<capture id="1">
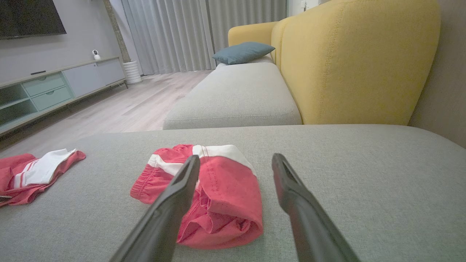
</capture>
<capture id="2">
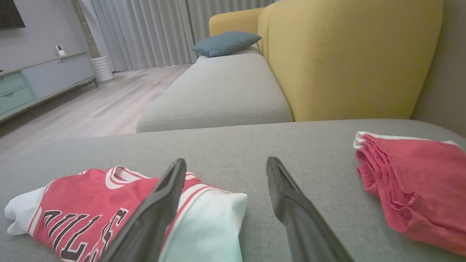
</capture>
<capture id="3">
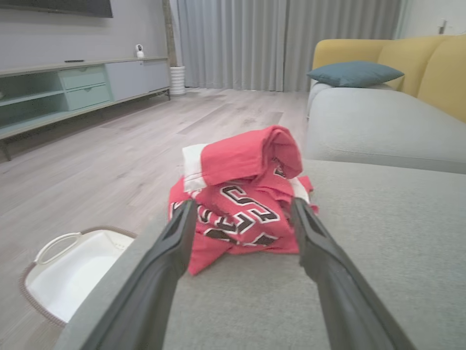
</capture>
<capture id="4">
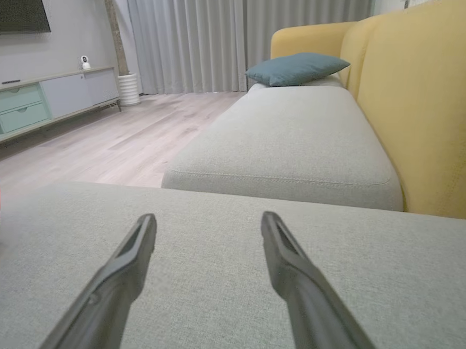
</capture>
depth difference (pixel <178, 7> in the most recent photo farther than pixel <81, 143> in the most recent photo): 148.9 cm
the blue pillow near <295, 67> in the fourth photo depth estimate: 161.1 cm
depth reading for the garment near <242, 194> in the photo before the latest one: 26.1 cm
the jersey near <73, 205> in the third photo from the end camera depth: 24.2 cm
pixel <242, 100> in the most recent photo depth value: 129.8 cm
